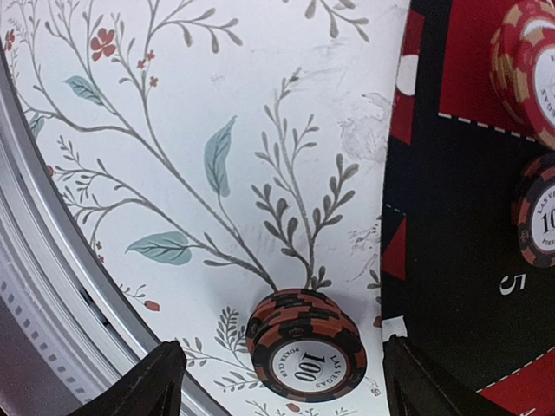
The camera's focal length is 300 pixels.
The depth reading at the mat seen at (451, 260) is 9.5 centimetres.
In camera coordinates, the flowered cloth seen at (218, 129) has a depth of 10.0 centimetres.
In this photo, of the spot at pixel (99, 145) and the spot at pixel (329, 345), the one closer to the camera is the spot at pixel (329, 345).
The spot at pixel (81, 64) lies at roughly 10.3 centimetres from the camera.
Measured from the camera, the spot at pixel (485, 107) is 8.0 centimetres away.
